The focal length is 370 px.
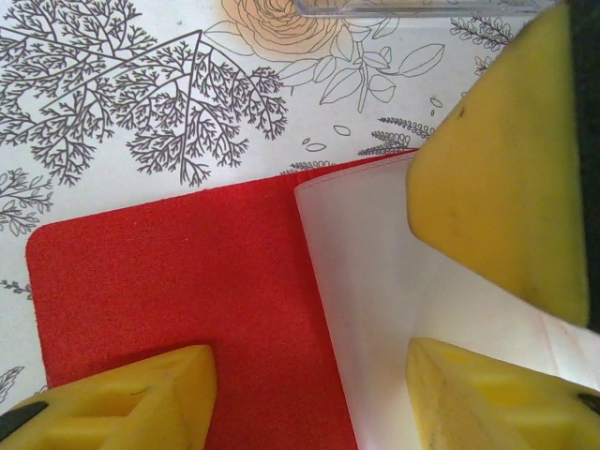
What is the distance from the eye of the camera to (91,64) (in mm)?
103

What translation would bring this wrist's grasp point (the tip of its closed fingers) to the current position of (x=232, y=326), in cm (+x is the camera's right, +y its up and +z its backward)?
(-2.1, 0.7, -0.3)

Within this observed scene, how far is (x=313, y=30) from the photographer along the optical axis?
11.6 centimetres

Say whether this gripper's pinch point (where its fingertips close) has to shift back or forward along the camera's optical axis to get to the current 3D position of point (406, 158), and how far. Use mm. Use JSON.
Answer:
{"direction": "forward", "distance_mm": 18}

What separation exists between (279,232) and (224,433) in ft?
0.179

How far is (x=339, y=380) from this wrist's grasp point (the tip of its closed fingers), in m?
0.013

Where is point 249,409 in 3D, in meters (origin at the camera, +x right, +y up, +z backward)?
(-0.014, -0.048, -0.095)

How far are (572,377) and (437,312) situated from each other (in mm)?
52

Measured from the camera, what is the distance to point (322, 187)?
0.339ft

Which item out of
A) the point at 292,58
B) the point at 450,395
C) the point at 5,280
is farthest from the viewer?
the point at 292,58

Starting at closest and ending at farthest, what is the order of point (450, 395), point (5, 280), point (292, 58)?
1. point (450, 395)
2. point (5, 280)
3. point (292, 58)

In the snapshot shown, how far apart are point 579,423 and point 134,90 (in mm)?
124

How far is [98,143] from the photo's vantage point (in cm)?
10.0

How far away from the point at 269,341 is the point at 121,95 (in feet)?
0.264

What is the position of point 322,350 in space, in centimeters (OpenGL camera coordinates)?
(0.5, -3.4, -10.0)

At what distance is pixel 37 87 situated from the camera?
0.099m

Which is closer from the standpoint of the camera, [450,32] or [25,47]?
[25,47]

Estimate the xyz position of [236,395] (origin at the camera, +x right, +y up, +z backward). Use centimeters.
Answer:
(-1.7, -4.4, -9.5)

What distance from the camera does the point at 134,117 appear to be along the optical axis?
10.2 centimetres

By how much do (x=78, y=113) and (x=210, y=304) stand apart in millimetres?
64

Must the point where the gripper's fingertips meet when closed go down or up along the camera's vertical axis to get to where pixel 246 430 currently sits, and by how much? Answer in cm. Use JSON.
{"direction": "down", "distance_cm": 1.9}

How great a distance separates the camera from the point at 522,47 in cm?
4.2

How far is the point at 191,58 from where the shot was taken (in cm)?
10.8

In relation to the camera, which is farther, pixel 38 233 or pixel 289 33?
pixel 289 33

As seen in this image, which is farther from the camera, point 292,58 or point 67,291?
point 292,58

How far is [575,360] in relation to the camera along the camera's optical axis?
0.374ft
